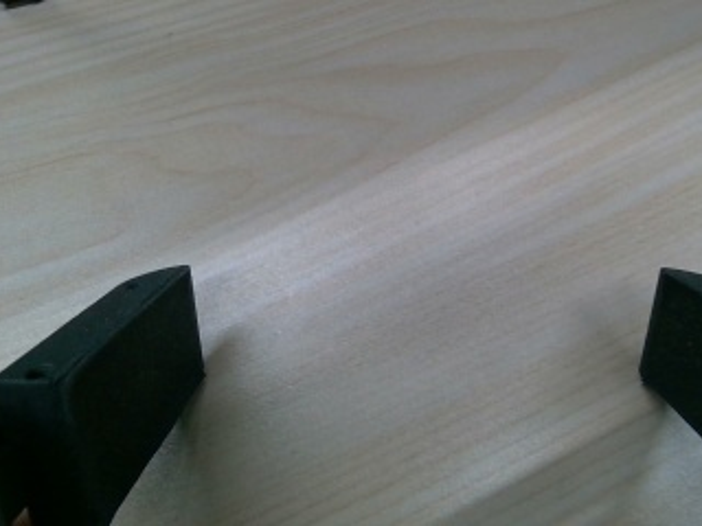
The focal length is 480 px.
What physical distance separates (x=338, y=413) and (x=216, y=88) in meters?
0.139

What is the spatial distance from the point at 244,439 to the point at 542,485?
0.259 ft

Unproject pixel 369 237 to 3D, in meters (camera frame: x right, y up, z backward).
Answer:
(0.006, 0.008, -0.158)

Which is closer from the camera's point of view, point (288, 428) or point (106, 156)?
point (288, 428)

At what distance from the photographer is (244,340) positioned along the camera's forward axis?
14.2 cm

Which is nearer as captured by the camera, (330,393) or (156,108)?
(330,393)

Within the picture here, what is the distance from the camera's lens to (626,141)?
0.174 meters

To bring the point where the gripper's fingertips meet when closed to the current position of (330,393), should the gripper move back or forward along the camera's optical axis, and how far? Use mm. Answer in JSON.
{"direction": "forward", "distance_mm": 22}

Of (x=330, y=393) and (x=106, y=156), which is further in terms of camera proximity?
(x=106, y=156)

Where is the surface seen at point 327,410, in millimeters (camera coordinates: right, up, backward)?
(-6, -41, -131)

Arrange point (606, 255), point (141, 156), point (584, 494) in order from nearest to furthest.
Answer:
point (584, 494) < point (606, 255) < point (141, 156)

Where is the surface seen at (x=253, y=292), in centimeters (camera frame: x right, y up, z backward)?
(-3.0, -0.9, -15.0)

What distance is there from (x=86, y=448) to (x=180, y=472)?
0.184ft

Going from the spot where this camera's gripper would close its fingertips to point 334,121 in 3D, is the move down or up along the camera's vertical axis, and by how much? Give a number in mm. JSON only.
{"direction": "up", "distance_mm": 61}

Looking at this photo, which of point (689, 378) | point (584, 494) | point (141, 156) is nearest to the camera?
point (689, 378)

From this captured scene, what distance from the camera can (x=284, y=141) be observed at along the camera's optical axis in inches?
7.09

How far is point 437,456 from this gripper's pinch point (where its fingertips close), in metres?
0.047

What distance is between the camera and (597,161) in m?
0.170

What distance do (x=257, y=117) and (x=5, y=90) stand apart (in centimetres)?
10.7

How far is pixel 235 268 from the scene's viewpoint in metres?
0.154

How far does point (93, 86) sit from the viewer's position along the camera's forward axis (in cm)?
19.9

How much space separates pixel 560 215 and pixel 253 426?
4.67 inches

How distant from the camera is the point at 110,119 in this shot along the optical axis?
0.190 m

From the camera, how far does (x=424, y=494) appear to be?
4.72 inches

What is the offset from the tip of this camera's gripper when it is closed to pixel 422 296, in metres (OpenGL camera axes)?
(0.006, -0.004, -0.035)

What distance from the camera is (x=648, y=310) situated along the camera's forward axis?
0.461 feet

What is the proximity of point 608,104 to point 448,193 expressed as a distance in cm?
8.1
